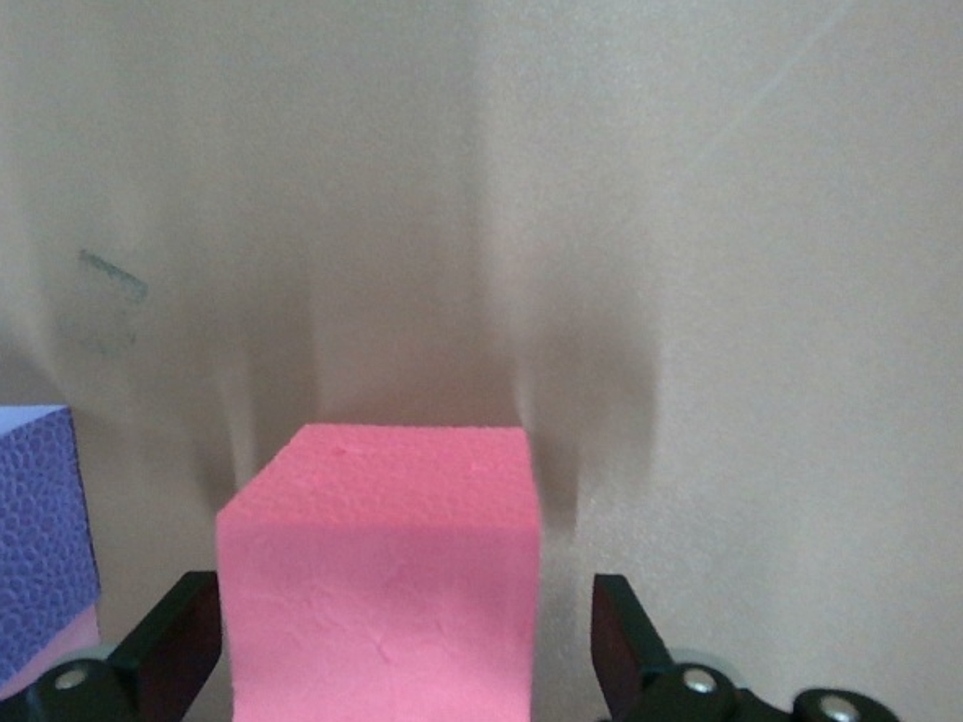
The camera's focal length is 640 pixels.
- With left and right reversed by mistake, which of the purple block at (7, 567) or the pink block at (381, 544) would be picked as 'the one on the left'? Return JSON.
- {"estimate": "the pink block"}
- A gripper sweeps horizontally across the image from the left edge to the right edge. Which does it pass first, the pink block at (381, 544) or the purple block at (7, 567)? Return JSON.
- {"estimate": "the purple block"}
